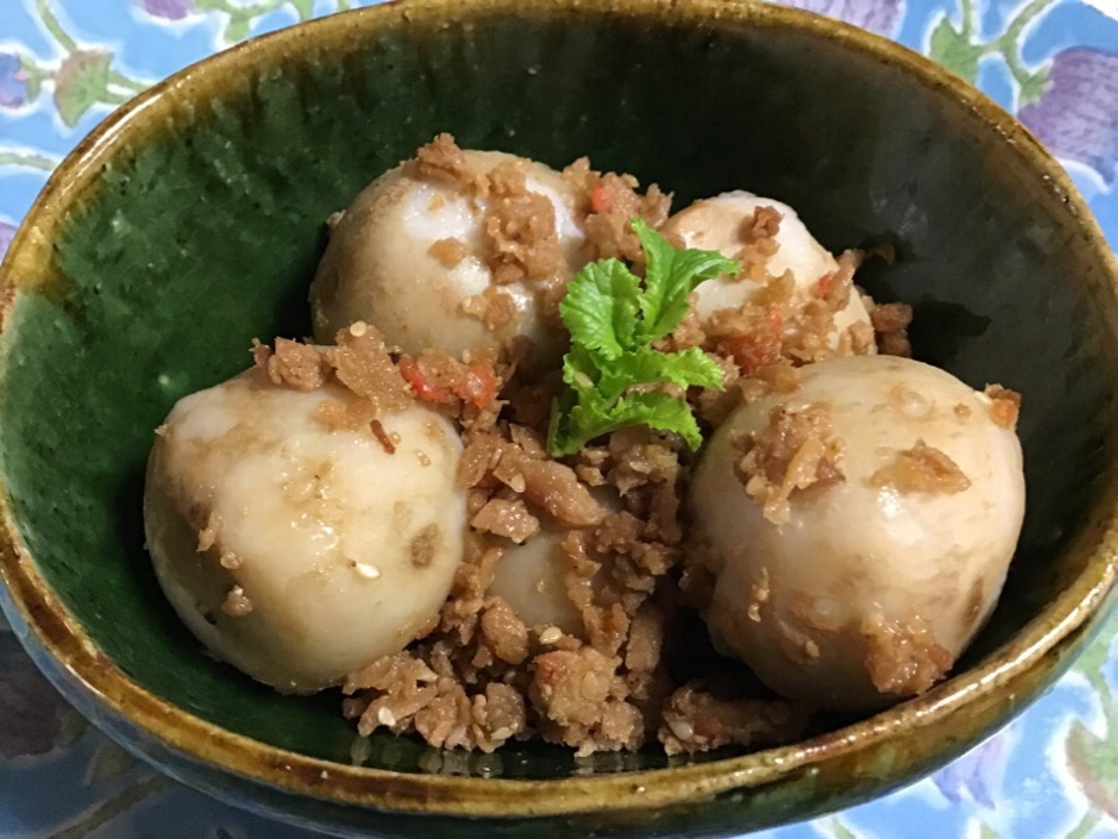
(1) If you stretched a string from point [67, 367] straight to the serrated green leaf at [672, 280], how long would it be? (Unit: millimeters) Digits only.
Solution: 93
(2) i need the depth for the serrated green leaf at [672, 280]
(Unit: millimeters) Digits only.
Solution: 262
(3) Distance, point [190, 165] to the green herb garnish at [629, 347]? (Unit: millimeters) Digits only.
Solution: 80
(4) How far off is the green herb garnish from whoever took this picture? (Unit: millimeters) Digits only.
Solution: 262
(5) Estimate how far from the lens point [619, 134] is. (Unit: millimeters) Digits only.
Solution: 312
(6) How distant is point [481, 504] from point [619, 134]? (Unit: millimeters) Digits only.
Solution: 81
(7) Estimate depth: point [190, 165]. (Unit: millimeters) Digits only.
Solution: 286
